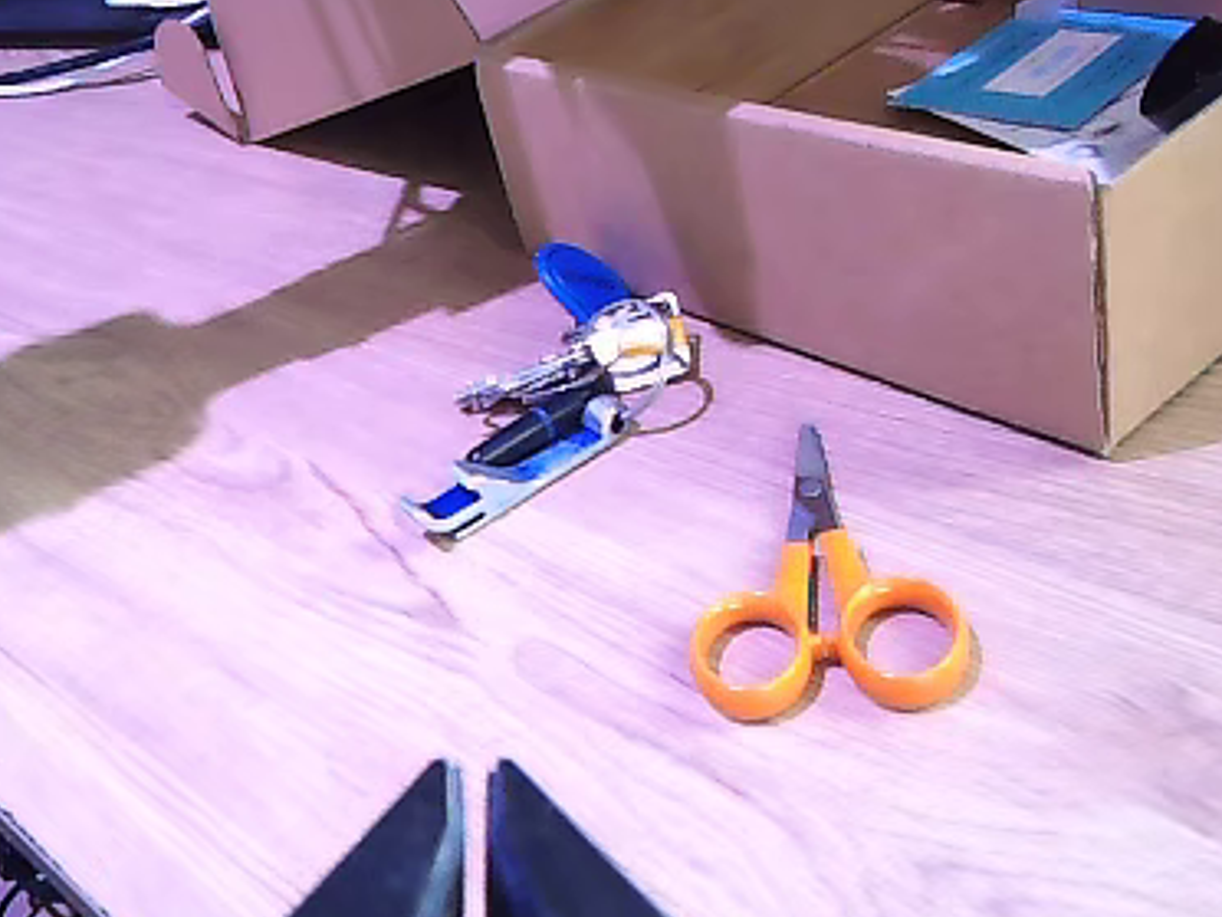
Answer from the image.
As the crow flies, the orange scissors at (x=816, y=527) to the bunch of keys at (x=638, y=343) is 86 millimetres.
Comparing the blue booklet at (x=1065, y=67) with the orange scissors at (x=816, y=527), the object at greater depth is the blue booklet.
